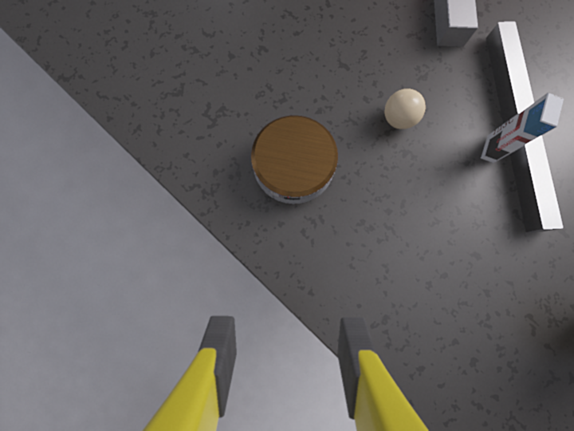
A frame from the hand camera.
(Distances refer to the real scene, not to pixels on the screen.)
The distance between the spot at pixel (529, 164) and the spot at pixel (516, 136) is 4.8 cm.
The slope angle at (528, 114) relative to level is 90°.
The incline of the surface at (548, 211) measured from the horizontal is 0°.
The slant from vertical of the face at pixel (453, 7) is 89°.
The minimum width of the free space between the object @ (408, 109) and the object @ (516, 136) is 7.8 cm.
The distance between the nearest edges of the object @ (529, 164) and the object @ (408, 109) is 9.7 cm.
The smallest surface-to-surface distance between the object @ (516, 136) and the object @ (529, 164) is 0.8 cm.
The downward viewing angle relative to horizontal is 78°.
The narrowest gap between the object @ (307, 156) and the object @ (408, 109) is 6.6 cm.
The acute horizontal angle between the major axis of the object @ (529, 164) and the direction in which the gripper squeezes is 87°.
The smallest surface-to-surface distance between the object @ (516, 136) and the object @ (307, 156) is 16.0 cm.
